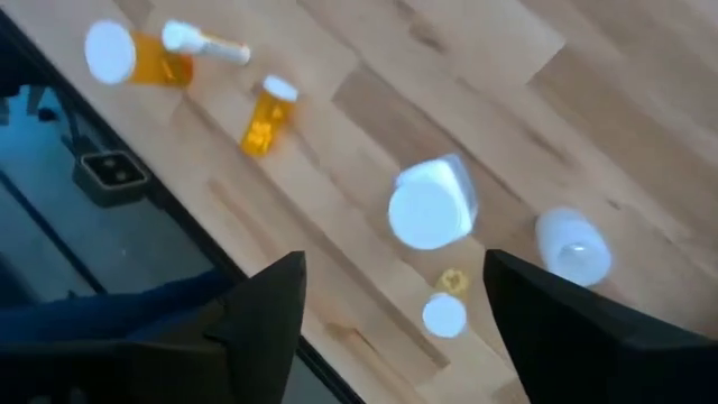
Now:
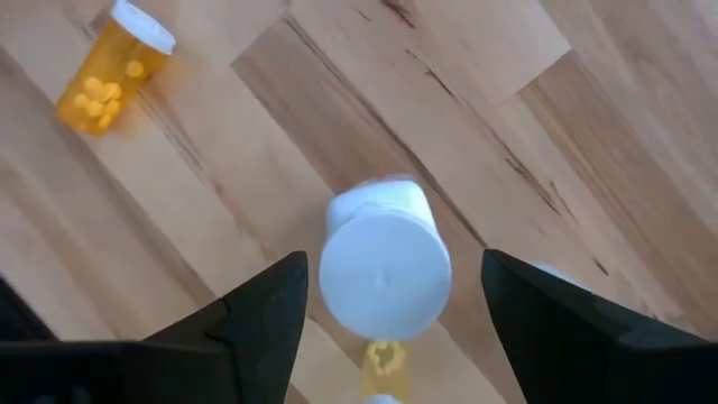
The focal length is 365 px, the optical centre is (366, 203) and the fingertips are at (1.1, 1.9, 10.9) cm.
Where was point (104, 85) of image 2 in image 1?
[262, 125]
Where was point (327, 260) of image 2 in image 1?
[392, 211]
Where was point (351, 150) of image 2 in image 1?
[412, 142]
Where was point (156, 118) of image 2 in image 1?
[292, 139]
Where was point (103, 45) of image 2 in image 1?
[260, 103]
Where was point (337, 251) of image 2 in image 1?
[397, 205]
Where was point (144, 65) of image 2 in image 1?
[282, 110]
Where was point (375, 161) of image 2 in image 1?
[429, 146]
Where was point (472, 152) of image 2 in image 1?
[498, 130]
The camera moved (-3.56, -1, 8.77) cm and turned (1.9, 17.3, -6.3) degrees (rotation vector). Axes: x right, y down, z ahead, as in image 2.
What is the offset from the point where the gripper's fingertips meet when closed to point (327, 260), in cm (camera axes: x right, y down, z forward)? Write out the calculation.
Same point in image 1: (392, 211)
Lens distortion: small
Without the rotation = (392, 211) rotated by (-1.9, -17.3, 6.3) degrees = (279, 220)
Disparity in x = 279 - 327 = -48 px
Pixels from centre = 279 - 366 = -87 px
Depth = (focal length · move right - pixels from centre · move ahead) / disparity = (365 · (-3.56) - (-87) · 8.77) / (-48) = (-1299.4 - (-762.99)) / (-48) = -536.41 / (-48) = 11.2 cm
Right of the camera = (x - centre x) · depth / focal length = (327 - 366) · 11.2 / 365 = -1.2 cm
Down from the camera = (y - centre y) · depth / focal length = (260 - 203) · 11.2 / 365 = 1.7 cm
From the fingertips = (right, down, depth) - fingertips = (-1.2, 1.7, 11.2) - (1.1, 1.9, 10.9) = (-2.3, -0.2, 0.3) cm
Between the fingers? maybe
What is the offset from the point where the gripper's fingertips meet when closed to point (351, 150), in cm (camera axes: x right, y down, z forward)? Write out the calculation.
Same point in image 1: (412, 142)
Lens distortion: small
Without the rotation = (412, 142) rotated by (-1.9, -17.3, 6.3) degrees = (307, 153)
Disparity in x = 307 - 351 = -44 px
Pixels from centre = 307 - 366 = -59 px
Depth = (focal length · move right - pixels from centre · move ahead) / disparity = (365 · (-3.56) - (-59) · 8.77) / (-44) = (-1299.4 - (-517.43)) / (-44) = -781.97 / (-44) = 17.8 cm
Right of the camera = (x - centre x) · depth / focal length = (351 - 366) · 17.8 / 365 = -0.7 cm
Down from the camera = (y - centre y) · depth / focal length = (150 - 203) · 17.8 / 365 = -2.6 cm
From the fingertips = (right, down, depth) - fingertips = (-0.7, -2.6, 17.8) - (1.1, 1.9, 10.9) = (-1.8, -4.5, 6.9) cm
Between the fingers? no
